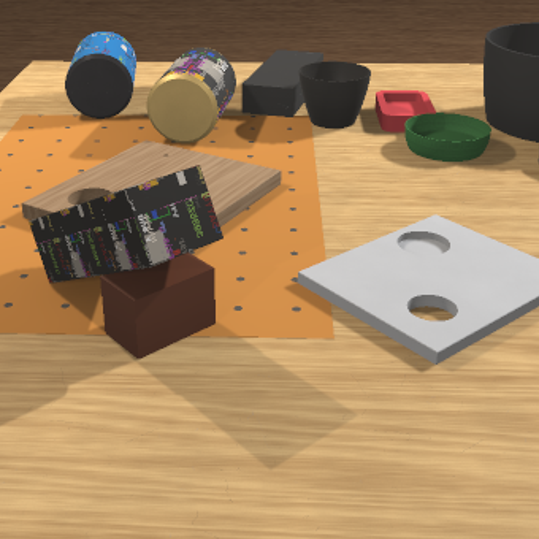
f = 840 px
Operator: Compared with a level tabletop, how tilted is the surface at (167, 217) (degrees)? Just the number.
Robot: 62
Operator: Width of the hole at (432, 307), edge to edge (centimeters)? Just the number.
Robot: 3.3
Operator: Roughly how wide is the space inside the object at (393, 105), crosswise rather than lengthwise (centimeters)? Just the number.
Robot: 4.2
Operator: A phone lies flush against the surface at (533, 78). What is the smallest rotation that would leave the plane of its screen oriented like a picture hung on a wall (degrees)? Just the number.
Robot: 3
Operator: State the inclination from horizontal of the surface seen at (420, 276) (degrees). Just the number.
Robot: 0
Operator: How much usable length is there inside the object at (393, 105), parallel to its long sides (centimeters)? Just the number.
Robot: 7.3
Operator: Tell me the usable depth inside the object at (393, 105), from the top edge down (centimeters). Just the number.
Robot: 1.1
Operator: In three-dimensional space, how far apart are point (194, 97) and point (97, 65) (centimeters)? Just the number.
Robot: 13.6
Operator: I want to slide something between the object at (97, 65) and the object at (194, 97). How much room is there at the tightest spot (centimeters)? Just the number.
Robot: 3.5
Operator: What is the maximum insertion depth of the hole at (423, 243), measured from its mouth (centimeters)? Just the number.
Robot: 0.6
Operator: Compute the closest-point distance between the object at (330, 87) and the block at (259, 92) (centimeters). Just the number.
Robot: 1.0
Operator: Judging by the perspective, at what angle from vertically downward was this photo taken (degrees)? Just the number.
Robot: 60
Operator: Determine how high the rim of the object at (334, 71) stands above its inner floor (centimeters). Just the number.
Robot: 5.1
